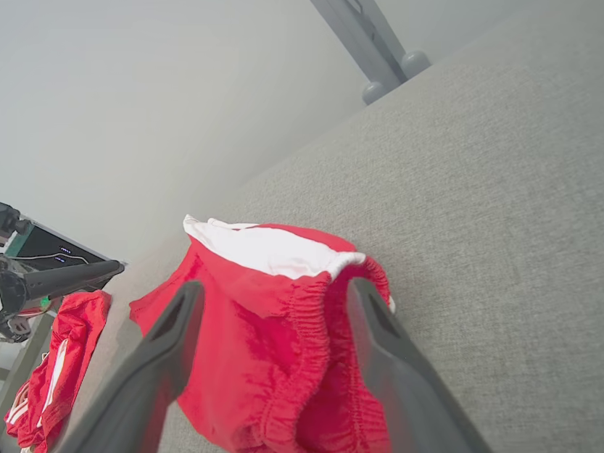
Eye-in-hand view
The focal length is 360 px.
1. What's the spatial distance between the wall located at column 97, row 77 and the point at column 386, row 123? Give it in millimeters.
570 mm
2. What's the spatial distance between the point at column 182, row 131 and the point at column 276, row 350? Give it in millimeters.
634 mm
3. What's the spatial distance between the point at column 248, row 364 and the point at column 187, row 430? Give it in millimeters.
126 mm
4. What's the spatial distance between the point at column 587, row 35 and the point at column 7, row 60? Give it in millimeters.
825 mm
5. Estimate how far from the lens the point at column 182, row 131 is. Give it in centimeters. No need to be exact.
71 cm
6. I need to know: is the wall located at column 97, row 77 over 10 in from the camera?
Yes
